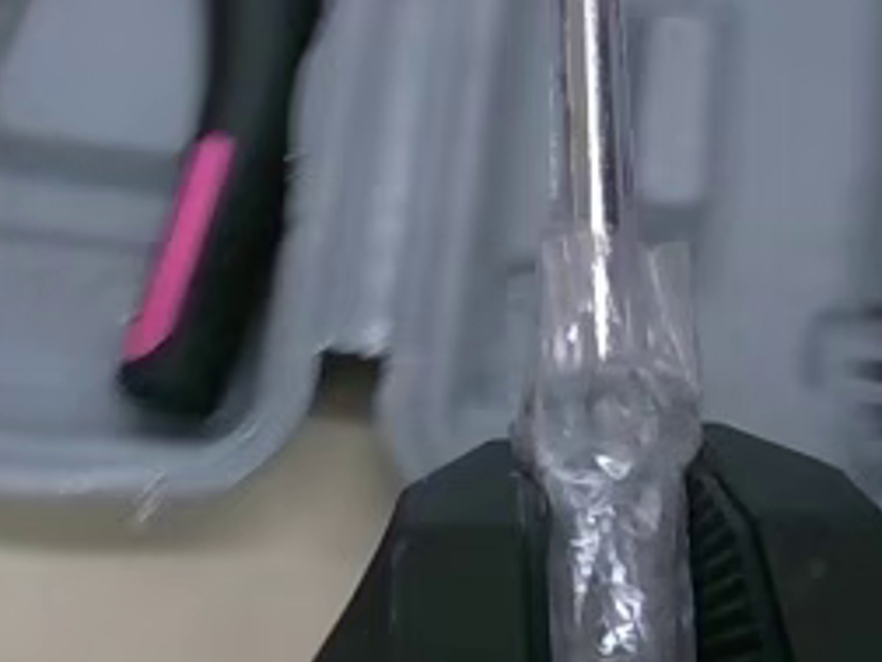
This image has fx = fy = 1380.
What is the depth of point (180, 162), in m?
0.175
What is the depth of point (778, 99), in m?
0.180
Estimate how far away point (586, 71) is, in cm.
11.0
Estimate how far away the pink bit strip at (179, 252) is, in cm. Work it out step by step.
Actual size ≈ 2.9 cm
Opposite edges: (143, 354), (222, 133)
Size in the image = √((222 - 143)² + (354 - 133)²) = 235 px
Depth = focal length × actual size / size in the image = 1380 × 2.9 / 235 = 17.0 cm
